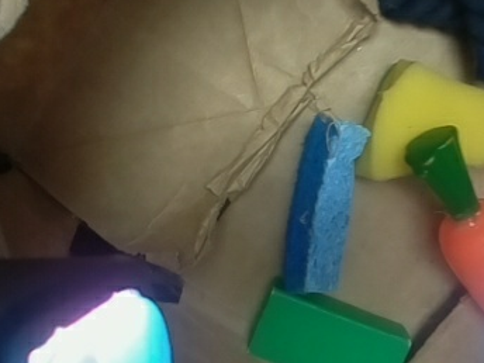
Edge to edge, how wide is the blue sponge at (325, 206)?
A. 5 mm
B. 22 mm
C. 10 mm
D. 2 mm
B

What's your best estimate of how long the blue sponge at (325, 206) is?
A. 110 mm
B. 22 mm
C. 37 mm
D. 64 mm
D

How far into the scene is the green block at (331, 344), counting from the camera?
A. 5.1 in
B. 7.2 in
B

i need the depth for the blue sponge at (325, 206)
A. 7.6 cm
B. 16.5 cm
B

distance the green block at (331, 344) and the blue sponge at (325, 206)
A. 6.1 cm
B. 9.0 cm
A

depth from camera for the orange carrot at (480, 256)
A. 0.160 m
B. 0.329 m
A

